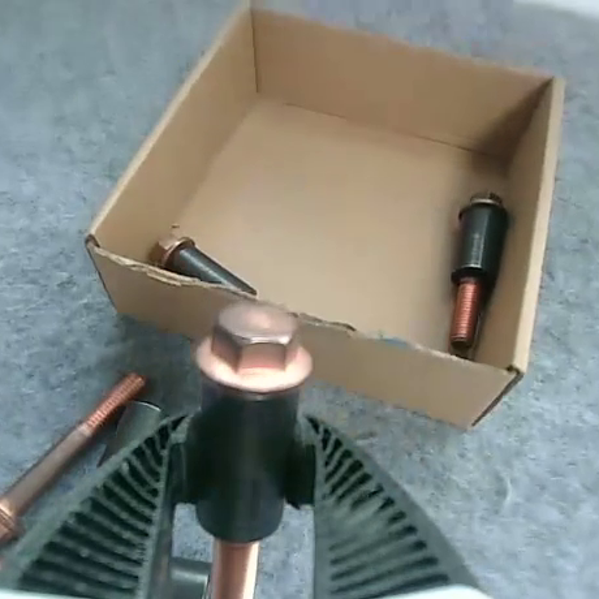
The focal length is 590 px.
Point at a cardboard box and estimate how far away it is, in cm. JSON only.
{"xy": [319, 153], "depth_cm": 29.6}
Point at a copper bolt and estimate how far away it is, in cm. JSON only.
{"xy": [232, 576], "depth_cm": 12.1}
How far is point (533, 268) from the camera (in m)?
0.200
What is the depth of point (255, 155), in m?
0.294
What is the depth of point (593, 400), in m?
0.232
